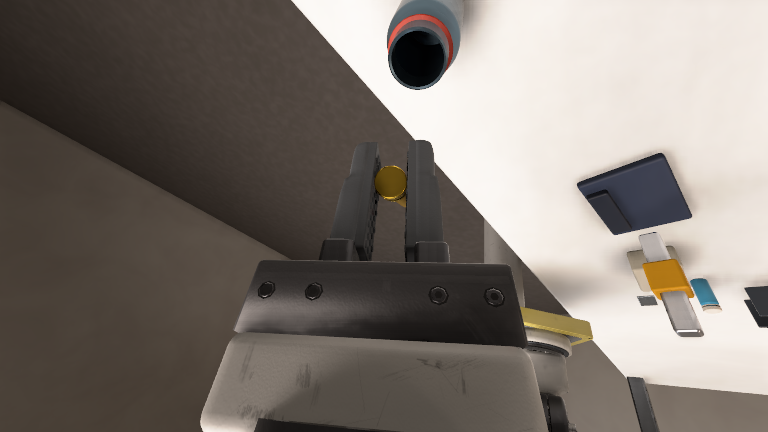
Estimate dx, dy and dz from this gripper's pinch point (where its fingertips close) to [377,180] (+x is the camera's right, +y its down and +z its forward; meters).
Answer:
(-0.008, 0.014, -0.017)

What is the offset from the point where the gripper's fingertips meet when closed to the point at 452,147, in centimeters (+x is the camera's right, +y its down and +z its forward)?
(9.1, -6.7, 25.1)

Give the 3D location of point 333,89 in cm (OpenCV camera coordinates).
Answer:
(-24.9, -62.4, 133.2)

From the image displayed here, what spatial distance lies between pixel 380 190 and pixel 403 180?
0.01 meters

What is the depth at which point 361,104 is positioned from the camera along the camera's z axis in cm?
136.5

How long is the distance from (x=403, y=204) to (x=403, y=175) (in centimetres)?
3.9

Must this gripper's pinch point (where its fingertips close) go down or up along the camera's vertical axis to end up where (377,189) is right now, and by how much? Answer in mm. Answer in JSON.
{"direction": "down", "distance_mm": 18}

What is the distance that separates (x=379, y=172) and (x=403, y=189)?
1.2cm

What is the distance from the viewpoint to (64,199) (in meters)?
2.06

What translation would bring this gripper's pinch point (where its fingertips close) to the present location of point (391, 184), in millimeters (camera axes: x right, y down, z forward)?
(-2, 16, -19)

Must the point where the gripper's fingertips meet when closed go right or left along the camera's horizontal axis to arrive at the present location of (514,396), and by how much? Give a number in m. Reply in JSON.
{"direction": "right", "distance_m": 0.020}

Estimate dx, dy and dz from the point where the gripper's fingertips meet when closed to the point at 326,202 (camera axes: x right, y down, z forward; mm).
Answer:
(-459, -78, 2002)

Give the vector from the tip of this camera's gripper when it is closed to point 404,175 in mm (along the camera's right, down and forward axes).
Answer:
(3, 13, -19)

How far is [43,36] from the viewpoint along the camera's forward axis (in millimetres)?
1448

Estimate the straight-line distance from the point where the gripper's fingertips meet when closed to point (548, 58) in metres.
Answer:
0.25

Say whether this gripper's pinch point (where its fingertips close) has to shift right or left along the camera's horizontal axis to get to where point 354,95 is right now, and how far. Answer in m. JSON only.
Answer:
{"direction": "left", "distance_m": 0.151}

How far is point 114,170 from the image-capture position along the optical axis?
2.32m

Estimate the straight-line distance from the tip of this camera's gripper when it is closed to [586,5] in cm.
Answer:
25.0

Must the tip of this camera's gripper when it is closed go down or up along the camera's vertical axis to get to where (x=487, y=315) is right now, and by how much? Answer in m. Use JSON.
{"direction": "down", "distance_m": 0.051}

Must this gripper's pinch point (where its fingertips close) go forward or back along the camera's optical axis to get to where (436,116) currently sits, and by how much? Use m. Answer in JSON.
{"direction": "forward", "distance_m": 0.218}
